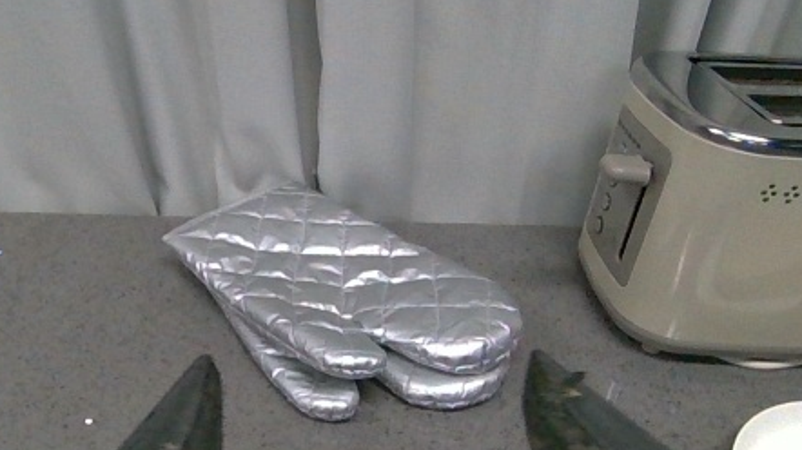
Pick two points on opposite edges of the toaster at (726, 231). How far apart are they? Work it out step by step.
Physical span ≈ 22.7 cm
Edges: (726, 57), (726, 358)
Span in pixels = 358 - 57 = 301 px
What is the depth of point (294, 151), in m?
0.66
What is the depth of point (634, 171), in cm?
48.3
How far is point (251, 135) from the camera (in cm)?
64.4
